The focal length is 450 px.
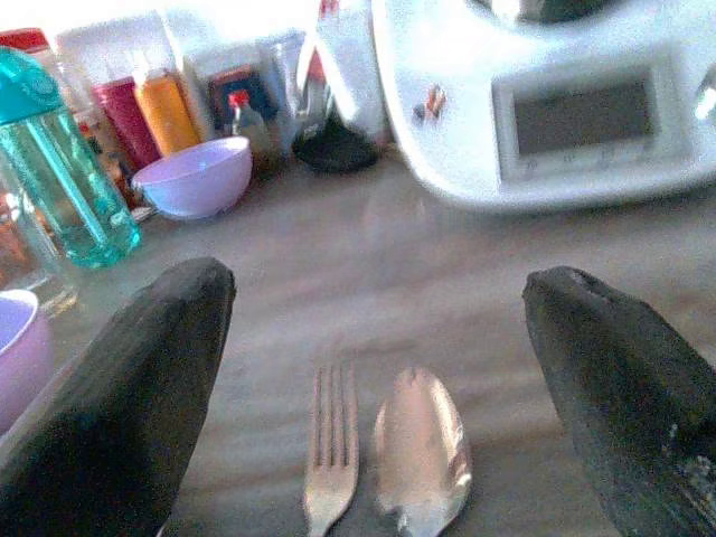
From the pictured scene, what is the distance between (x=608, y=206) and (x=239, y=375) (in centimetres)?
28.6

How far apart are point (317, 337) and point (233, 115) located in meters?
0.39

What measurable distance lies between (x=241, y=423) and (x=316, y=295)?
11.7 centimetres

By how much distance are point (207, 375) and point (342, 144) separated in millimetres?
485

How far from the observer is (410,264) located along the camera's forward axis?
0.34 metres

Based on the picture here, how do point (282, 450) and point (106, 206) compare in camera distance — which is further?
point (106, 206)

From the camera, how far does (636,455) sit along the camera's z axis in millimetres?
65

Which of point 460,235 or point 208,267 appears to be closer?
point 208,267

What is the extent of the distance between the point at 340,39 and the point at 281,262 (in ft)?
0.92

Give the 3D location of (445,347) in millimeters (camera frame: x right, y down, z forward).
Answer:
(48, 46, 246)

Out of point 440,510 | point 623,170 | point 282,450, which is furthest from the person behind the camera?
point 623,170

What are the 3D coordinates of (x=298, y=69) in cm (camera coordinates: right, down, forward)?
(-7.3, -23.7, 55.5)

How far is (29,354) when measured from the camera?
0.829ft

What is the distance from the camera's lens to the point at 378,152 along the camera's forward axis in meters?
0.55

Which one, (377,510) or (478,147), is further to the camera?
(478,147)

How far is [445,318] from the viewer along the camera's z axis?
270mm

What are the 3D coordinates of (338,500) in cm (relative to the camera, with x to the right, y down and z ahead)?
(-0.8, 9.5, 18.1)

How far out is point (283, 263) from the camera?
0.39 m

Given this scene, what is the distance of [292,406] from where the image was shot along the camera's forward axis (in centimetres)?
23.7

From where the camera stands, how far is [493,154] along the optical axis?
337 mm

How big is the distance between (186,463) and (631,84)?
0.36 metres

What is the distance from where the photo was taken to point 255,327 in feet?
1.04

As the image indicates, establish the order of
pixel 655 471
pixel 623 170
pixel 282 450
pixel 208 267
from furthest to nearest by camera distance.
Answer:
pixel 623 170 > pixel 282 450 > pixel 208 267 > pixel 655 471
